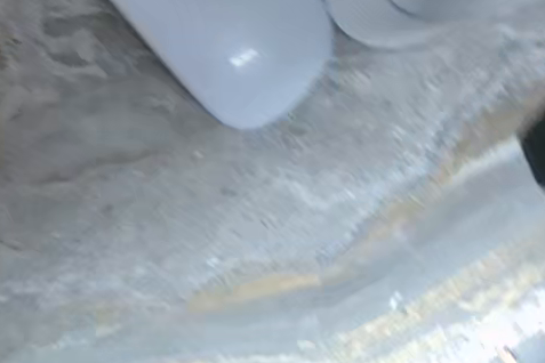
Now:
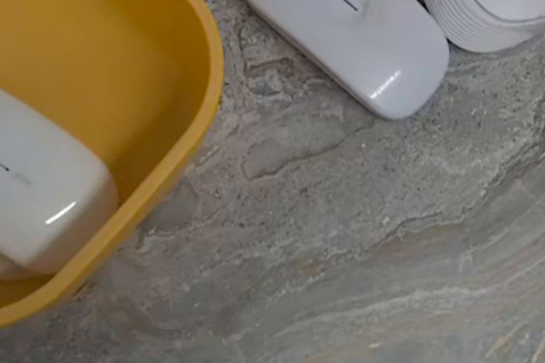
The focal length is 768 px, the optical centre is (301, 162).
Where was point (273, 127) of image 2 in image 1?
[76, 113]
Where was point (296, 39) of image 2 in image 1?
out of view
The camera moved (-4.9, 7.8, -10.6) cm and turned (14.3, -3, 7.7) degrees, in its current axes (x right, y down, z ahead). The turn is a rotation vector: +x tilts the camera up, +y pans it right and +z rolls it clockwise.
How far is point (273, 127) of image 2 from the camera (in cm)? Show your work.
In image 1: (76, 113)
Lens distortion: small
With the camera's turn undone = (76, 113) rotated by (-14.3, 3, -7.7) degrees = (124, 334)
Disparity in y = 334 − 127 = 207 px
Pixels from centre = 334 − 162 = 172 px
Depth = (focal length × move down − pixels from centre × move ahead) ÷ disparity = (768 × 7.8 − 172 × (-10.6)) ÷ 207 = (5990.4 − (-1823.2)) ÷ 207 = 7813.6 ÷ 207 = 37.7 cm
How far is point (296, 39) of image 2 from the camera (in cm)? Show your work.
In image 1: out of view, so can't triangulate
Estimated depth ≈ 37.3 cm
